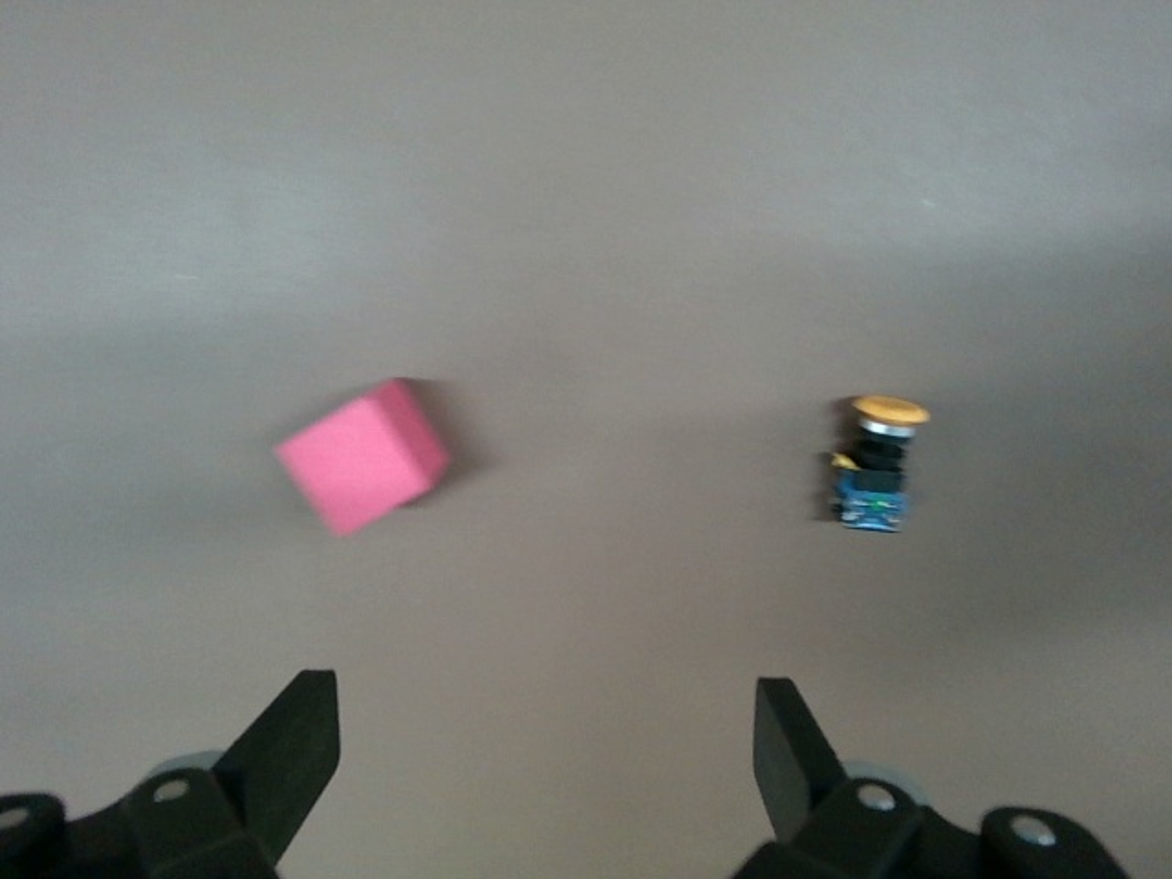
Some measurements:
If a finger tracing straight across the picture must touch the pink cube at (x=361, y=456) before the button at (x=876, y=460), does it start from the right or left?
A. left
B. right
A
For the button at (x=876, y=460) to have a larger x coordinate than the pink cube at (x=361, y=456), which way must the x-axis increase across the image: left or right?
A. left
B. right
B
